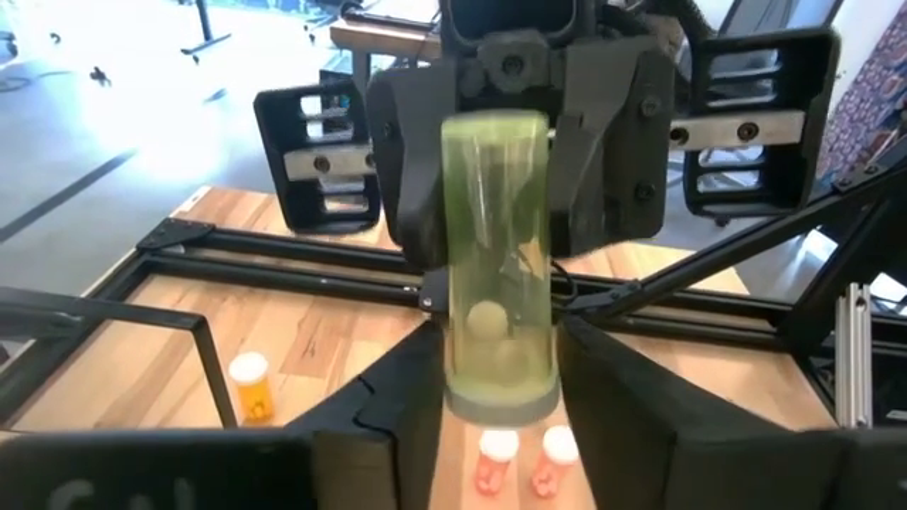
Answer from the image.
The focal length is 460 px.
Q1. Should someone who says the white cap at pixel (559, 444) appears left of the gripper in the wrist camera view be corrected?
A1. yes

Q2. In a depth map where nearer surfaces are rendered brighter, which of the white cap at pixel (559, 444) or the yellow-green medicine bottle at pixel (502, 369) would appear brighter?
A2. the yellow-green medicine bottle

